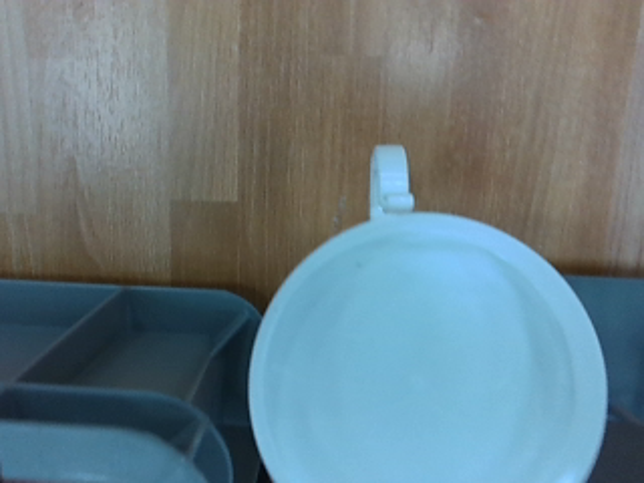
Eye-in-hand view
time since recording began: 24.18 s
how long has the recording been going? 24.18 s
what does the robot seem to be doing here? it seems to be handling a white mug-like object, though the exact goal isn't clear.
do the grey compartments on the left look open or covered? they're open at the top.
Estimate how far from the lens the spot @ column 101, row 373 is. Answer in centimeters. 20.0
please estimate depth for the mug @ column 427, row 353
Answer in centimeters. 12.4
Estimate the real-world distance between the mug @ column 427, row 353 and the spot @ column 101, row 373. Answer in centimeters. 12.3
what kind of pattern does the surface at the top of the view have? wood grain in plank-like strips
